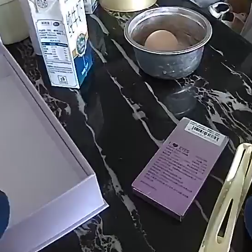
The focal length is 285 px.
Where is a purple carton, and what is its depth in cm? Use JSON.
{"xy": [180, 165], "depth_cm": 23.8}
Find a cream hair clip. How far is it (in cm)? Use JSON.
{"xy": [226, 208], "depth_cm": 20.4}
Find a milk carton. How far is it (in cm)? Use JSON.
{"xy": [63, 36], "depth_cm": 27.6}
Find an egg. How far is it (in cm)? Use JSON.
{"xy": [167, 41], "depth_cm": 32.4}
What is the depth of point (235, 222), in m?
0.195
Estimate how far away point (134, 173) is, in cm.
25.4
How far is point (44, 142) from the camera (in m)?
0.277
